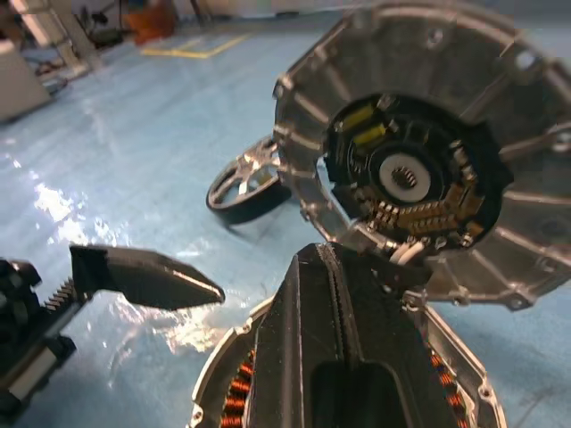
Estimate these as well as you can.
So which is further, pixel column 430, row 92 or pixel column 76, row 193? pixel column 76, row 193
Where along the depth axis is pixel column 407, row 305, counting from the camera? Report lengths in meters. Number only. 0.126
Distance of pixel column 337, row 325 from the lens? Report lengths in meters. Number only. 0.064
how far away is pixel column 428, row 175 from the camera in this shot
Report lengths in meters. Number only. 0.098
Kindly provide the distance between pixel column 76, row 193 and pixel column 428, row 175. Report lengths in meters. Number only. 0.356
